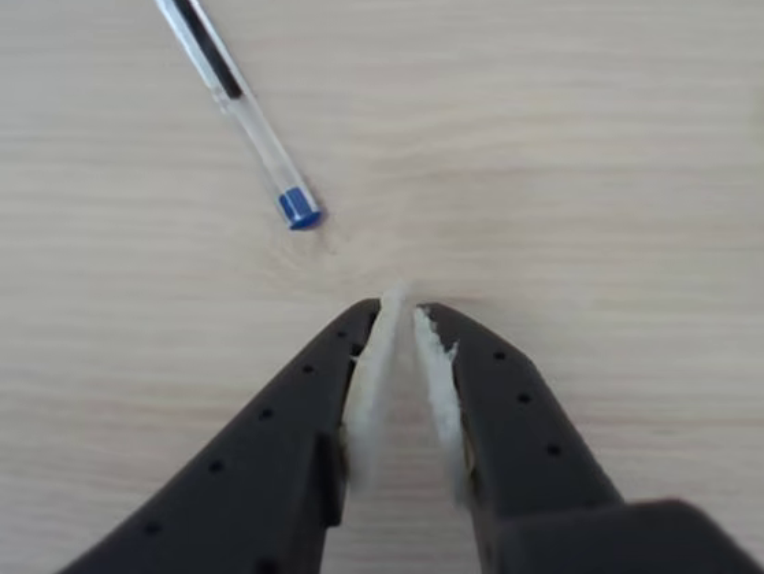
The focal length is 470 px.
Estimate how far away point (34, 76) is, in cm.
14.2
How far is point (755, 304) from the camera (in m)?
0.118
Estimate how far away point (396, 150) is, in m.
0.129
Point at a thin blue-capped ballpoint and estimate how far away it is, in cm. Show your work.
Position in the image: (219, 76)
Edge pixels: (202, 77), (232, 59)
Size in pixels = sqrt((232 - 202)^2 + (77 - 59)^2) = 35 px
Physical size ≈ 1.0 cm
Distance = focal length * physical size / size in pixels = 470 * 1.0 / 35 = 13.4 cm
